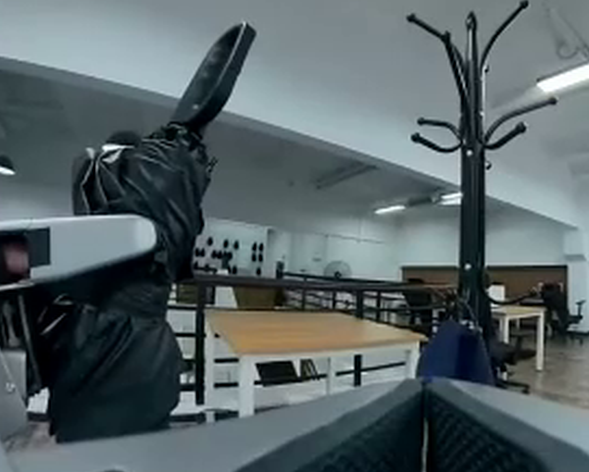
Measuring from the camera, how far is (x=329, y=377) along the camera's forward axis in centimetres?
256.2

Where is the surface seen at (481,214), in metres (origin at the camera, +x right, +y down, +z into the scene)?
(0.384, -0.043, 0.607)

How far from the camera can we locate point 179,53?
8.086ft

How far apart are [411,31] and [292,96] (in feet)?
5.390

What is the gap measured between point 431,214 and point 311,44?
13.953ft

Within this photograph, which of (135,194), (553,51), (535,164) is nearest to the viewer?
(135,194)

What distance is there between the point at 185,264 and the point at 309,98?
2925 millimetres

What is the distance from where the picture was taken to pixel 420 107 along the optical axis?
3.539 m

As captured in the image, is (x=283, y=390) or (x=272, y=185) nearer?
(x=283, y=390)

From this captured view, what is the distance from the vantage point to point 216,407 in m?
2.305

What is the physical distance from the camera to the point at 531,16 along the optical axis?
88.07 inches

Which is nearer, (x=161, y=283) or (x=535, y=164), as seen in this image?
(x=161, y=283)

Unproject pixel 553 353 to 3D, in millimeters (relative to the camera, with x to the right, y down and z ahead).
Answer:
(3447, 1782, 3507)

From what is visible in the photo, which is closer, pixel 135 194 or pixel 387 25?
pixel 135 194

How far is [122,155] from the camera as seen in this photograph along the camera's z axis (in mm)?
249

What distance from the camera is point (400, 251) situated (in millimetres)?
6226

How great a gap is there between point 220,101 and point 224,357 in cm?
262.2

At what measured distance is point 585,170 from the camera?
432.8cm

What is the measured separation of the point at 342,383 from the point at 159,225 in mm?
3144

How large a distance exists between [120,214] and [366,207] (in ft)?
20.544

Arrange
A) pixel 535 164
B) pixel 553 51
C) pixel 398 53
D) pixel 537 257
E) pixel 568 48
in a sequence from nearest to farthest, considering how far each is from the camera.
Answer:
pixel 568 48 → pixel 553 51 → pixel 398 53 → pixel 535 164 → pixel 537 257

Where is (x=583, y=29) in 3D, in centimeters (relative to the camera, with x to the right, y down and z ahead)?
(275.7, -217.9, 207.2)

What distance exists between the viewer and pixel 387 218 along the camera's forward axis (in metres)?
6.240
